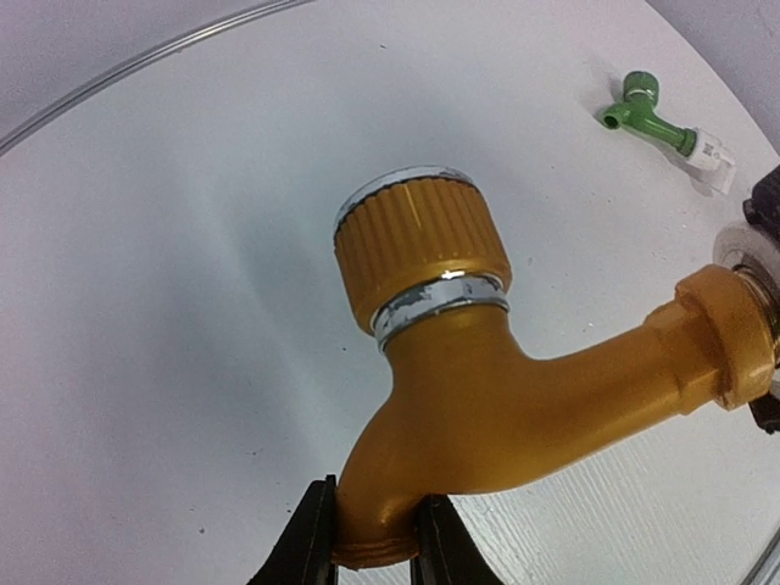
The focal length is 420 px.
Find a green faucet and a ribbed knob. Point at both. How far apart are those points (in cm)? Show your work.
Green faucet: at (635, 112), depth: about 31.2 cm
Ribbed knob: at (418, 226), depth: about 8.1 cm
Offset in the image plane: about 27.3 cm
Depth offset = 31.2 - 8.1 = 23.1 cm
Total distance = sqrt(offset in the image plane^2 + depth offset^2) = sqrt(27.3^2 + 23.1^2) = 35.8 cm
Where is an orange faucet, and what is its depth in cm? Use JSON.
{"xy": [478, 417], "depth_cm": 7.1}
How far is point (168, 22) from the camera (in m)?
0.322
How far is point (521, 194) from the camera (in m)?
0.295
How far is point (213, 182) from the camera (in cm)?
27.5
